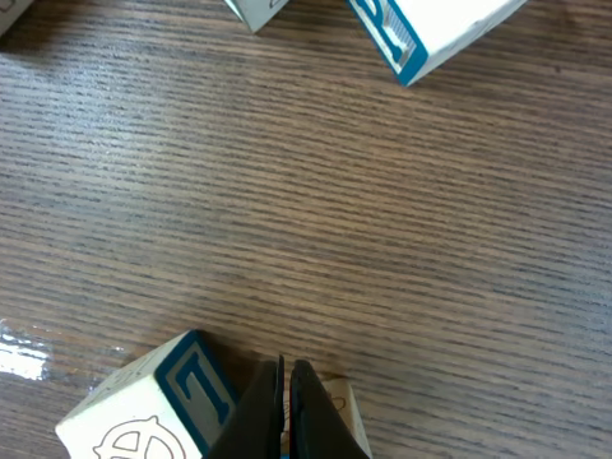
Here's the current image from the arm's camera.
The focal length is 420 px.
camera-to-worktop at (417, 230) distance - 11.4 centimeters
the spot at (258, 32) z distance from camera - 10.9 centimeters
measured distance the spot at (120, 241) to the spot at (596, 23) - 13.8 centimeters
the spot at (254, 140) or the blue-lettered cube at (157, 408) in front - the blue-lettered cube at (157, 408)
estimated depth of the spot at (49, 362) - 12.6 centimeters
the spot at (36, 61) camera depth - 11.4 centimeters
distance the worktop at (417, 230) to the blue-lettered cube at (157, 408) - 7.9 centimeters
